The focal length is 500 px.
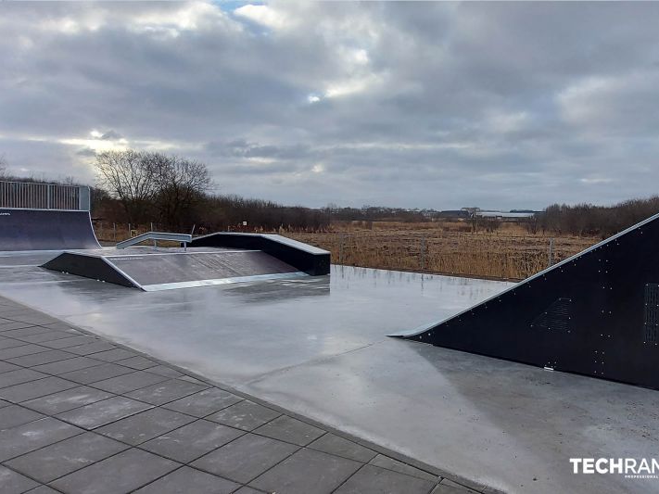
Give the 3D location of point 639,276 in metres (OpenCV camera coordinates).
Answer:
(2.88, 0.28, 4.56)

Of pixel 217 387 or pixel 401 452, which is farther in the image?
pixel 217 387

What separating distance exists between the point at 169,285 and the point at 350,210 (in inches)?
2320

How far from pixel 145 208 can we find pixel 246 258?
27375 millimetres

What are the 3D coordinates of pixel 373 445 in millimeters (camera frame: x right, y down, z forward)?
(296, 1342, 3352)

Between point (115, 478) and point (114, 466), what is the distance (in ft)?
0.51

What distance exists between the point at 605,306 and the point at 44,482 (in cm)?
473

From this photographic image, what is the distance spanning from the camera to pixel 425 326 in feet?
21.5

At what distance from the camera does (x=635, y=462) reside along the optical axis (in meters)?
3.17

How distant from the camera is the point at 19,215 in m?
20.2

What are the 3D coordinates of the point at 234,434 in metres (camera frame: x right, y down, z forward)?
(-0.66, 1.31, 3.48)

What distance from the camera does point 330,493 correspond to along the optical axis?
2717 millimetres

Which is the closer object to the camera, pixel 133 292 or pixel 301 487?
pixel 301 487

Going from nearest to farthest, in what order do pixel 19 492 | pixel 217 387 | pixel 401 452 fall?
pixel 19 492 → pixel 401 452 → pixel 217 387

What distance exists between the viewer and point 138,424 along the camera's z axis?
3.63 meters

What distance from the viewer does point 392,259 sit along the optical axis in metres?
17.9

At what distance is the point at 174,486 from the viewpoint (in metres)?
2.79

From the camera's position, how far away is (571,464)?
3140mm

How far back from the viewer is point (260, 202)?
51.7 metres

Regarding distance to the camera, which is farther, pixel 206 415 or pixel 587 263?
pixel 587 263

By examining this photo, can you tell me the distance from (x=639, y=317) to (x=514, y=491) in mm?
2605

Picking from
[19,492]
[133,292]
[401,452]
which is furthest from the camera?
[133,292]

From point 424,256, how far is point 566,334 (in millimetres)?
11020
